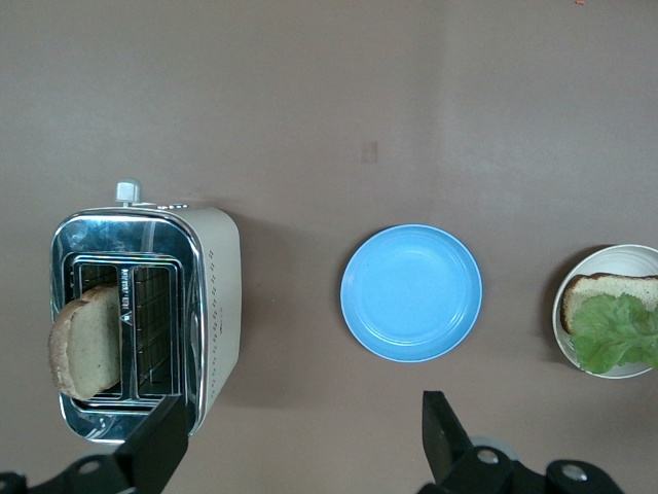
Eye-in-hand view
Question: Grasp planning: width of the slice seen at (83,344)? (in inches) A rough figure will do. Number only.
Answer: 3

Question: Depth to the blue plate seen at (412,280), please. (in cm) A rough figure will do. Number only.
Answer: 57

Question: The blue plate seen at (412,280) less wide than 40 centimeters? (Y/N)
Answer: Y

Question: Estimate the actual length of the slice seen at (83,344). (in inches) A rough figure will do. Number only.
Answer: 4

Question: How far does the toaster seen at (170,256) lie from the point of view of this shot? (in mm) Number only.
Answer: 385

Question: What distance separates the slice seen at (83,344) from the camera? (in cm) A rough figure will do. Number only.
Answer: 37

